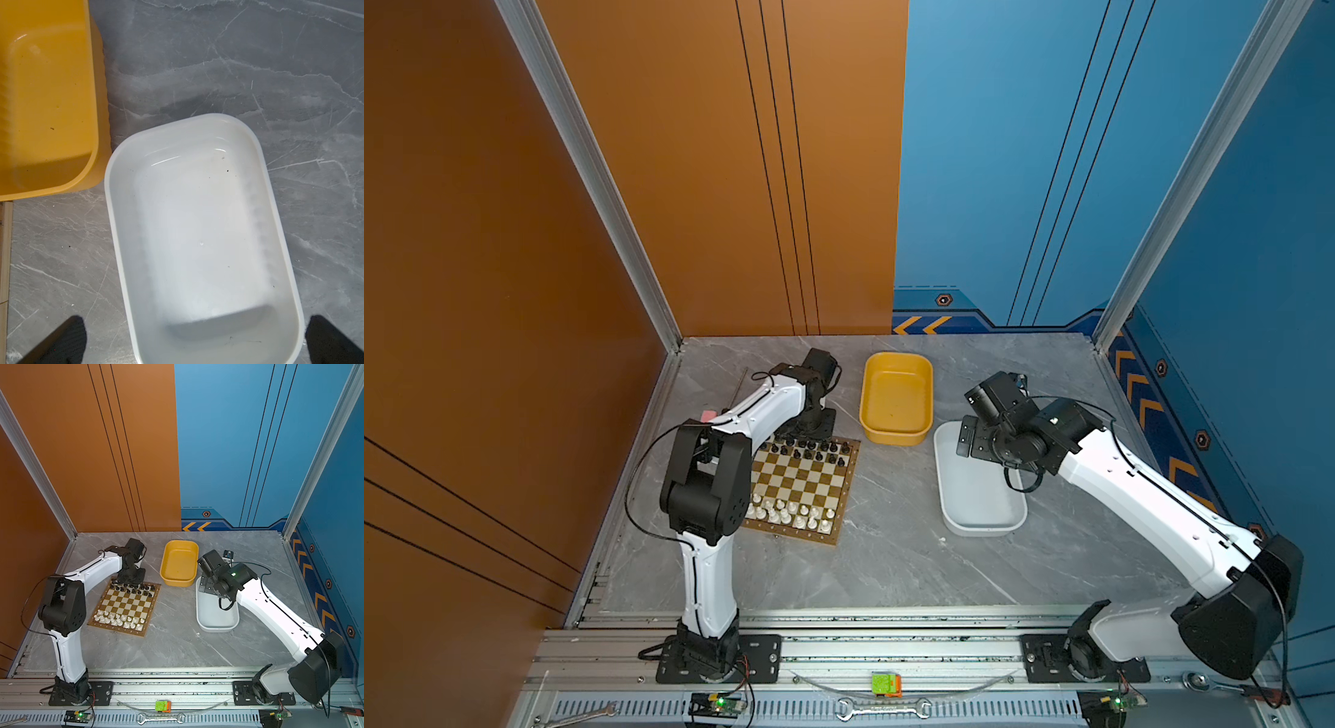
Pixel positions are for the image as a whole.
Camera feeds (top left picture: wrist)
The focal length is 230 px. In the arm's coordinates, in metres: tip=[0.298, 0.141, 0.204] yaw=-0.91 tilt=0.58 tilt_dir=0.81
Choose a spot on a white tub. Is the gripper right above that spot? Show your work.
White tub: pixel (193, 229)
Spot straight below the gripper: (207, 256)
Offset right in the image ≈ -0.017 m
Offset up in the image ≈ 0.031 m
Image right, in the arm's axes = (cos(yaw), sin(yaw)) = (cos(-0.91), sin(-0.91)) = (0.614, -0.790)
Image up, in the arm's axes = (-sin(yaw), cos(yaw)) = (0.790, 0.614)
Move = offset right * image right + offset up * image up = -0.017 * (0.614, -0.790) + 0.031 * (0.790, 0.614) = (0.014, 0.032) m
Target = tip + move = (0.298, 0.141) + (0.014, 0.032) = (0.312, 0.173) m
Length of the move = sqrt(0.014^2 + 0.032^2) = 0.035 m
Lined up (within 0.02 m)? 0.035 >= 0.02, so no
